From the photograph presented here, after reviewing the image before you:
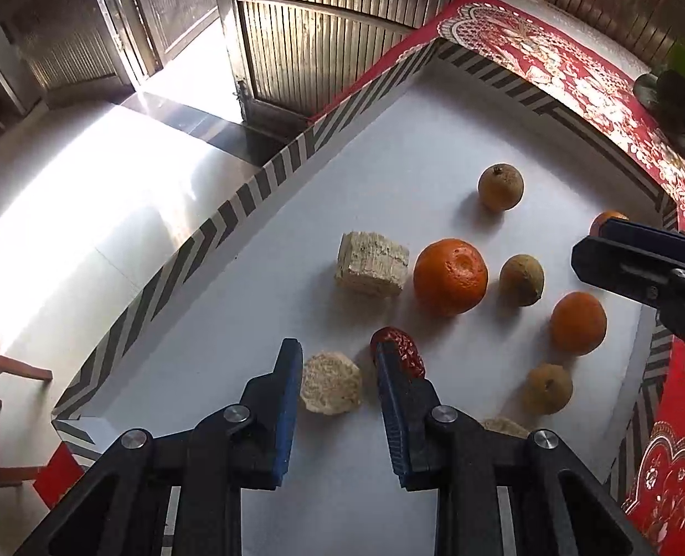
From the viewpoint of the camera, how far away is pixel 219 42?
1520mm

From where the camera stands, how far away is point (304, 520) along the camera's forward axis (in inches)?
4.72

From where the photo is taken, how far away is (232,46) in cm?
91.1

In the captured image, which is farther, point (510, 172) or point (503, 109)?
point (503, 109)

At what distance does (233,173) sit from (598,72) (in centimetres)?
114.6

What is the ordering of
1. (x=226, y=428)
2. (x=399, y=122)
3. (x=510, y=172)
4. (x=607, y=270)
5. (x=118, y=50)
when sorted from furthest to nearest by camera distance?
(x=118, y=50)
(x=399, y=122)
(x=510, y=172)
(x=607, y=270)
(x=226, y=428)

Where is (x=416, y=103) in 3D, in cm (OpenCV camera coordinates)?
(5.2, -12.1, 21.1)

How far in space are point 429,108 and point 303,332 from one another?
6.81 inches

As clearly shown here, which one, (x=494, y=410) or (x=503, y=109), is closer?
(x=494, y=410)

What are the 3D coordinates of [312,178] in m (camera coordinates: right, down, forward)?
(-0.017, -0.055, 0.181)

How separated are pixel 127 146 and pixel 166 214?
49.1 centimetres

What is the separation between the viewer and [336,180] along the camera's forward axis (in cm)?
18.3

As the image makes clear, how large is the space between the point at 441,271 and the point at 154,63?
2.010m

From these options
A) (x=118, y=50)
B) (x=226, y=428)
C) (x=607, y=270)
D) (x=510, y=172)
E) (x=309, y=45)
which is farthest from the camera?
(x=118, y=50)

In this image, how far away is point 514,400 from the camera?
14.2 centimetres

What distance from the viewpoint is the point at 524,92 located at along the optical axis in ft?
0.632

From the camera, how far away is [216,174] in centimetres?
115.9

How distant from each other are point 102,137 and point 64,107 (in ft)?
2.144

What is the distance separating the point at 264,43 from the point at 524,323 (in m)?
1.091

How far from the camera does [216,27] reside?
5.250 ft

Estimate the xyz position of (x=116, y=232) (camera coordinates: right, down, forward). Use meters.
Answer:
(-0.834, -0.163, 1.050)

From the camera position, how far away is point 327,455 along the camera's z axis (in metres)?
0.132
